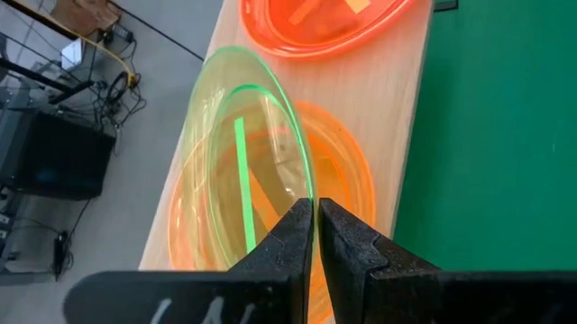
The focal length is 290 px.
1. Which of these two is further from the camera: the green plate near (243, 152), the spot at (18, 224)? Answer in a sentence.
Between the green plate near (243, 152) and the spot at (18, 224), the greater distance from the camera belongs to the spot at (18, 224).
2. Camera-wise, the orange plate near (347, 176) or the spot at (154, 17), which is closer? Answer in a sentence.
Measured from the camera, the closer of the orange plate near (347, 176) and the spot at (154, 17) is the orange plate near (347, 176).
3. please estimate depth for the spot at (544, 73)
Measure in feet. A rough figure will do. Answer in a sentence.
The estimated depth of the spot at (544, 73) from the camera is 1 ft.
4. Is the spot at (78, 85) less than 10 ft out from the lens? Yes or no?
Yes.
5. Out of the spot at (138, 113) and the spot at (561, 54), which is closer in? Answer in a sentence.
From the camera's viewpoint, the closer of the spot at (138, 113) and the spot at (561, 54) is the spot at (561, 54).
